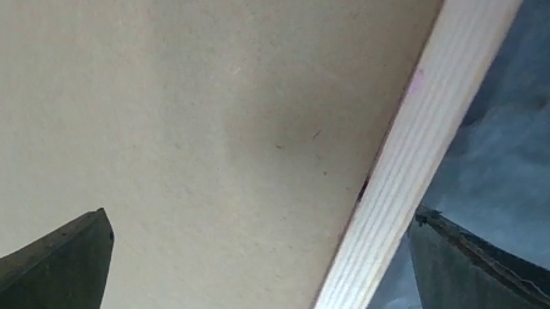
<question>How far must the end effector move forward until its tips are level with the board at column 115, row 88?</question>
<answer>About 6.6 centimeters, forward only.</answer>
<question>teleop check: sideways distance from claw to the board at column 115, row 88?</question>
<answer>5.4 centimeters left or so.</answer>
